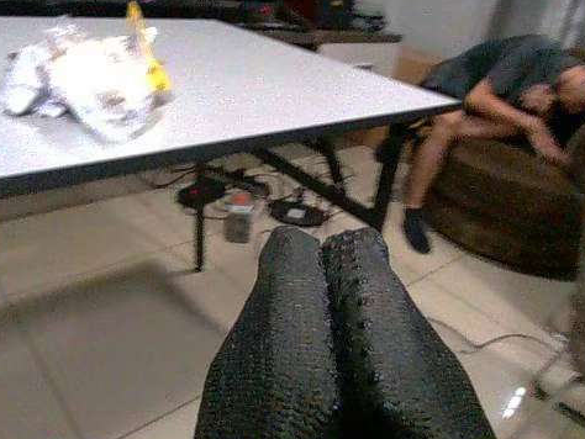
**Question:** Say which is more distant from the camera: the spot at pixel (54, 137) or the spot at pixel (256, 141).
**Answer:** The spot at pixel (256, 141) is deeper.

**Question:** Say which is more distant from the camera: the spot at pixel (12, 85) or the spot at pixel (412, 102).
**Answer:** The spot at pixel (412, 102) is deeper.

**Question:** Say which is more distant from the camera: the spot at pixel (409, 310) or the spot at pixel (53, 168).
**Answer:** The spot at pixel (53, 168) is deeper.

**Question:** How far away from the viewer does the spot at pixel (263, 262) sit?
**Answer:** 8.1 centimetres from the camera.

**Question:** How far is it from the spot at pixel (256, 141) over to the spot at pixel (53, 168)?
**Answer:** ~20.9 centimetres

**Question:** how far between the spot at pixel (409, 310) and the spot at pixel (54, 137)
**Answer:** About 46.2 centimetres, straight-line.

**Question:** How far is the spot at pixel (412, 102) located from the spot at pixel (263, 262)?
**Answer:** About 72.9 centimetres.

